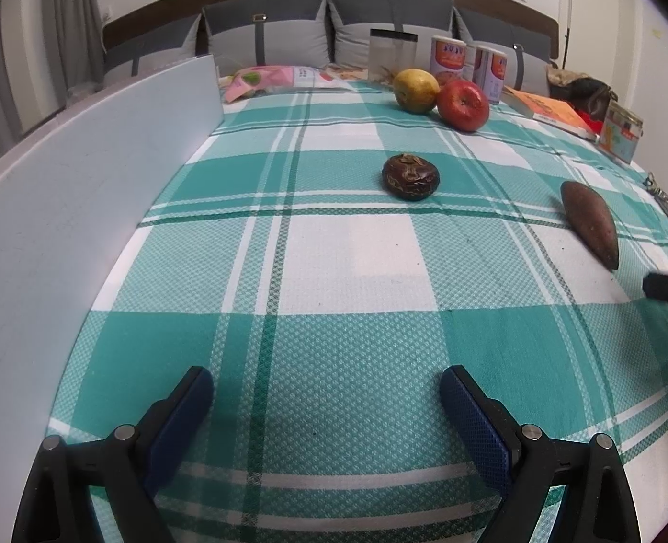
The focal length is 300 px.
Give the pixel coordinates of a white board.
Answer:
(63,201)

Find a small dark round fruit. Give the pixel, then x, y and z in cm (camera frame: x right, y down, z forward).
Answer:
(410, 177), at (5.2, -6.4, 19.0)

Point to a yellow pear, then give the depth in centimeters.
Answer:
(416, 89), 31.2 centimeters

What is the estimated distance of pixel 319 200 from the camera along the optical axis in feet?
0.652

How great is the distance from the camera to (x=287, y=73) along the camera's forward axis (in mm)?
411

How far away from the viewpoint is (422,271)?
6.01 inches

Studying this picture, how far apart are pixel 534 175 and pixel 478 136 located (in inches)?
3.72

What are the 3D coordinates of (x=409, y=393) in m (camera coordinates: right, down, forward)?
(0.030, 0.048, 0.108)

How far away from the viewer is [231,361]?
118 millimetres

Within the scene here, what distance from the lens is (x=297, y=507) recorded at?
0.255 feet

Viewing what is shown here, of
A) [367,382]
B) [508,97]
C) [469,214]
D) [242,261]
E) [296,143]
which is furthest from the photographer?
[508,97]

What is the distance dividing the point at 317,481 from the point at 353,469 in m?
0.014

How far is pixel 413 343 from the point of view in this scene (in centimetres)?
12.3

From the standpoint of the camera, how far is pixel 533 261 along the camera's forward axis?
0.158 metres

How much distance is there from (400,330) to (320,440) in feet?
0.194

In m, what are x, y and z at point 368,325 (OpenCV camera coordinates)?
(0.016, 0.024, 0.131)

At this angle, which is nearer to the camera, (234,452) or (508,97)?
(234,452)

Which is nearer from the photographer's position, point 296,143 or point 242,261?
point 242,261

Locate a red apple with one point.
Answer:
(463, 104)

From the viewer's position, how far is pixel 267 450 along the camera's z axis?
93mm

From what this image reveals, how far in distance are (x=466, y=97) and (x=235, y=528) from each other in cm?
41.6
